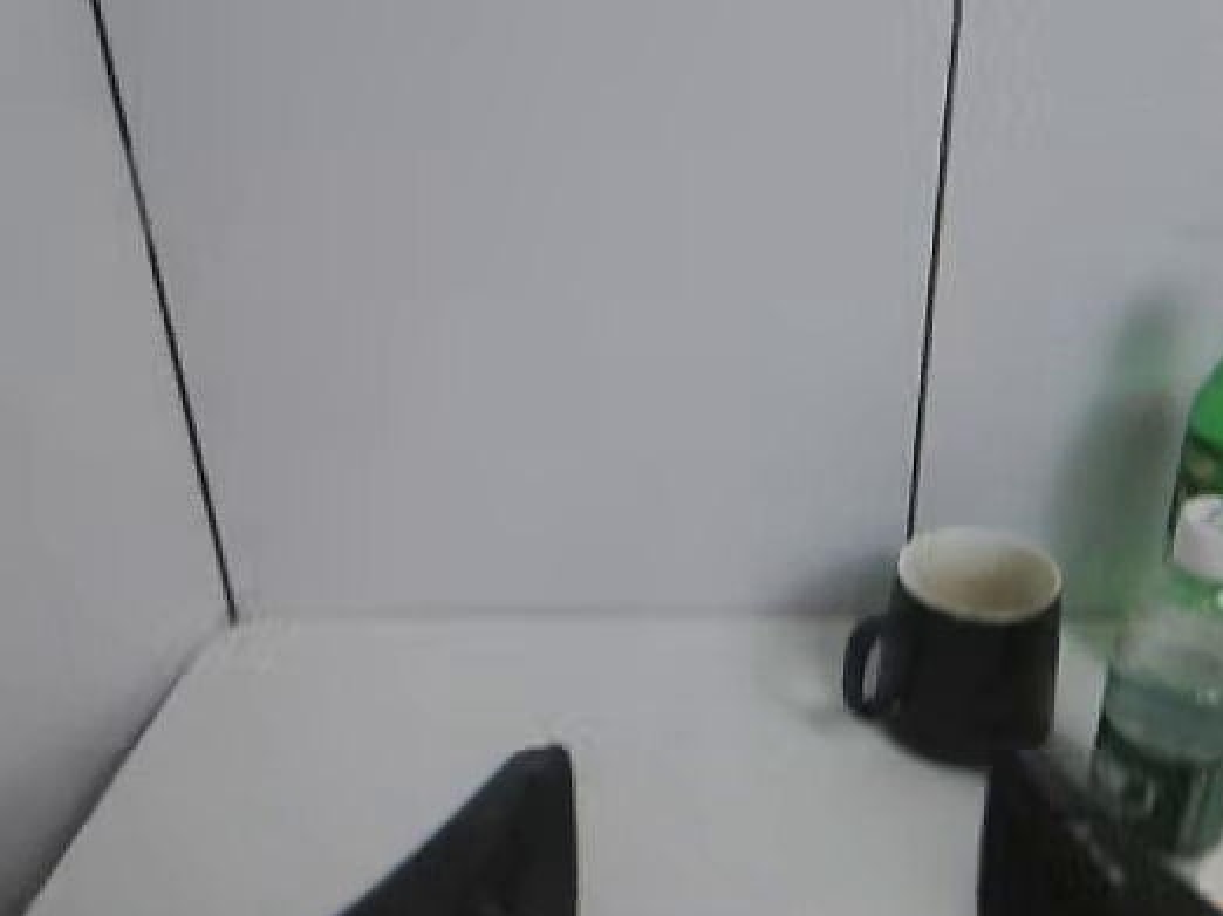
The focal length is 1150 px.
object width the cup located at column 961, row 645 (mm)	103
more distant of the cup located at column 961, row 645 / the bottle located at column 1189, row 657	cup
